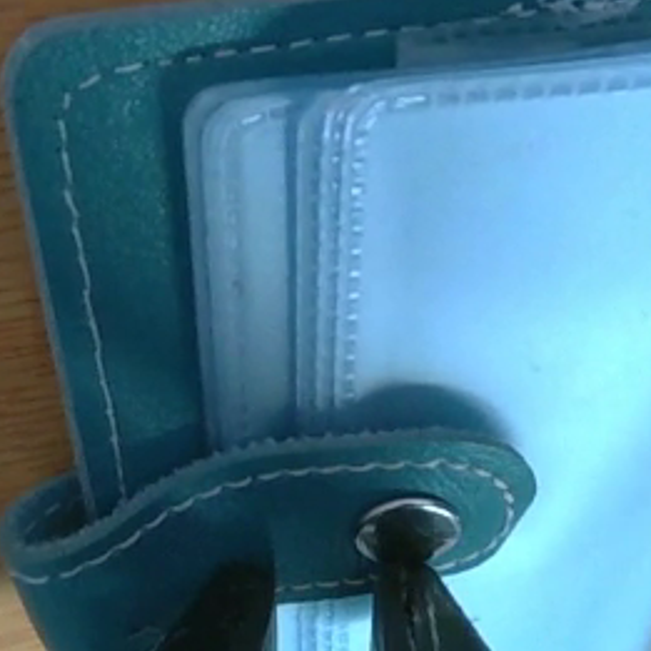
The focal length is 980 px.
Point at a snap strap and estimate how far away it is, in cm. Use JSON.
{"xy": [110, 582], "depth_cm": 8.5}
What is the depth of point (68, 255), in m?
0.075
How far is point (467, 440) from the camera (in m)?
0.087
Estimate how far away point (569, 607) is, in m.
0.107
